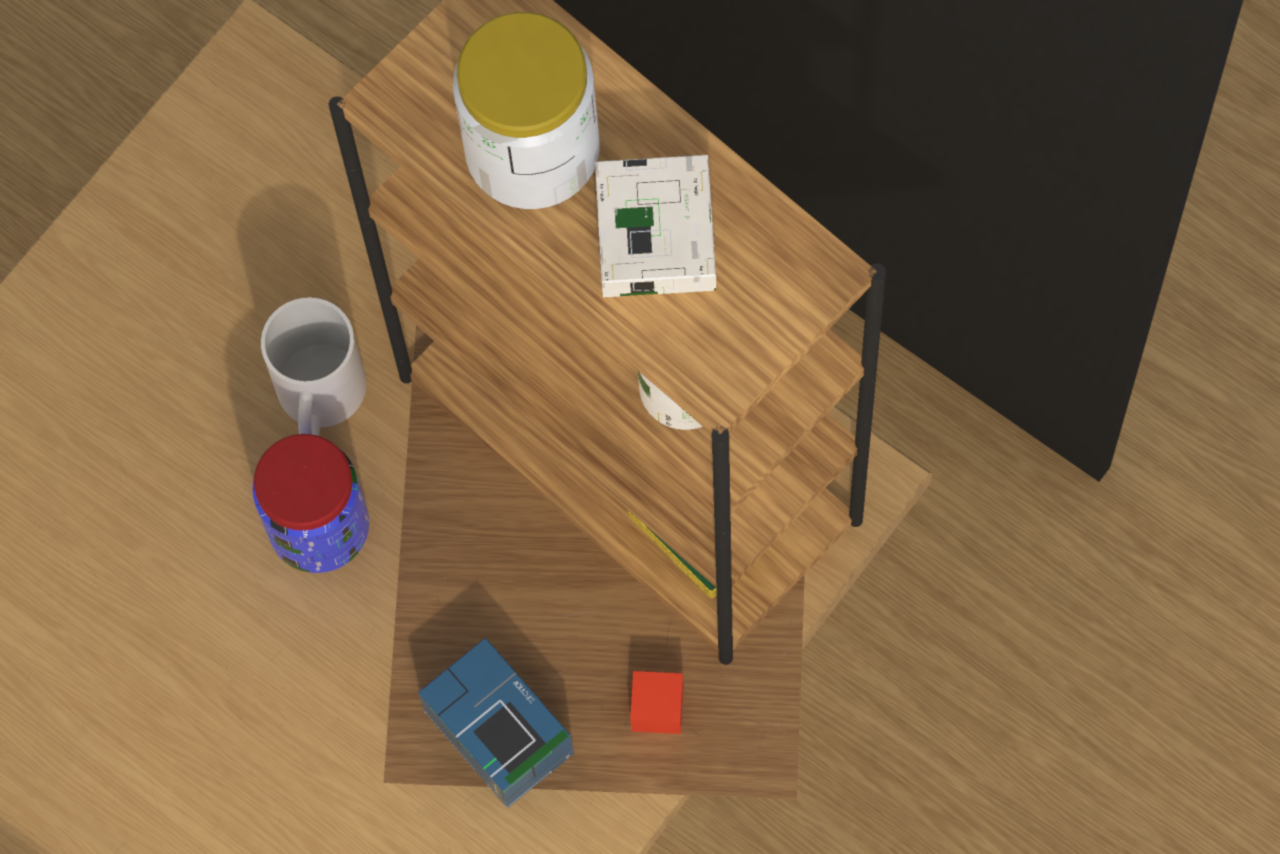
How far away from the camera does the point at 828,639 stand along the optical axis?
3828mm

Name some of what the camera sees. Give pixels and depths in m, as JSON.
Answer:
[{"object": "jar", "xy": [527, 110], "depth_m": 2.373}, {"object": "box", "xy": [655, 226], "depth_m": 2.454}]

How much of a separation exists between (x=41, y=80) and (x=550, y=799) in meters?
1.439

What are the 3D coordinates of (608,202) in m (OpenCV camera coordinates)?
(-0.021, -0.146, 2.460)

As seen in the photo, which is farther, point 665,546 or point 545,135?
point 665,546

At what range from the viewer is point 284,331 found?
2.980 m

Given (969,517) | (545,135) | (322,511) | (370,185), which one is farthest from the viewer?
(969,517)

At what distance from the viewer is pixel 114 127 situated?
4035mm

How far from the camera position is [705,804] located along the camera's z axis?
3.776 meters

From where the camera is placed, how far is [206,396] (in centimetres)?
302.8

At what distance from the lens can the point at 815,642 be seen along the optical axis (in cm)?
382.7

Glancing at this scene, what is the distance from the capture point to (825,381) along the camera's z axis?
263.0 centimetres

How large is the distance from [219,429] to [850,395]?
105.3 centimetres

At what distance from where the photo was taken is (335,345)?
9.948 ft

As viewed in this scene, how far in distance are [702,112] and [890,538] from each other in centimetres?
48.3

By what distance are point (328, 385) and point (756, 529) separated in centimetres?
37.8

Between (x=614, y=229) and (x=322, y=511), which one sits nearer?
(x=614, y=229)

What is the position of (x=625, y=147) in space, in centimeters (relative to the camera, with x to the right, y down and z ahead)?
(-1.0, -18.5, 250.2)
